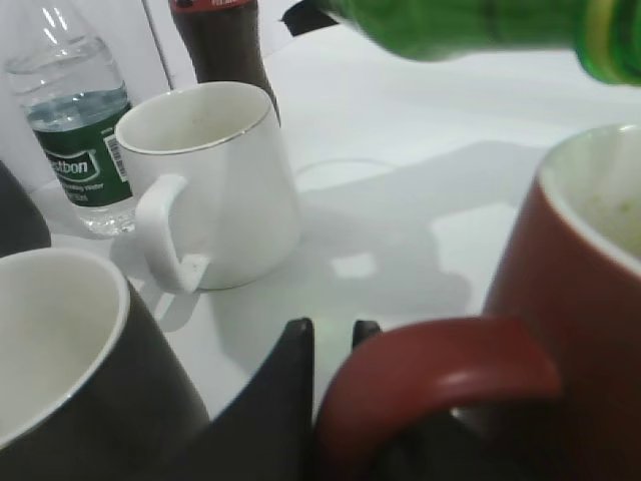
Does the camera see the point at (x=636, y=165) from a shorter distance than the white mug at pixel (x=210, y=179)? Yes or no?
Yes

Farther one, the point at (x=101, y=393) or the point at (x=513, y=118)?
The point at (x=513, y=118)

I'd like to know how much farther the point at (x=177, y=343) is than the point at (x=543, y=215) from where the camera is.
7.0 inches

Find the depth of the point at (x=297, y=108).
17.9 inches

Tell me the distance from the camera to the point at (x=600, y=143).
3.7 inches

